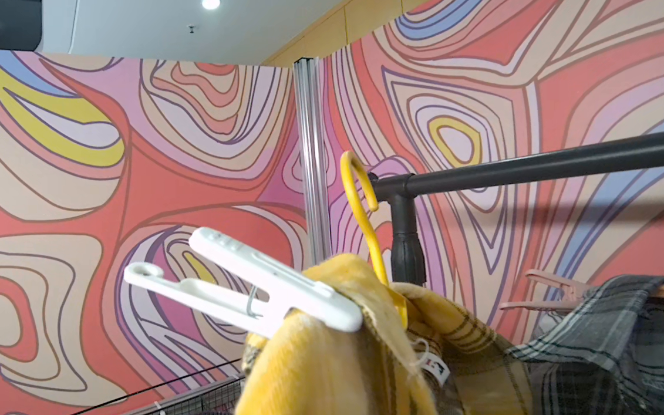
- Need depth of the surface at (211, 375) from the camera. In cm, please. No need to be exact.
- 68 cm.
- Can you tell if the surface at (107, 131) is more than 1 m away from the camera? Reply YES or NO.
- NO.
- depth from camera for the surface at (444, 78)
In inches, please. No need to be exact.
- 26 in.
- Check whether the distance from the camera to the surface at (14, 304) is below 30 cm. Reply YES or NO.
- NO.
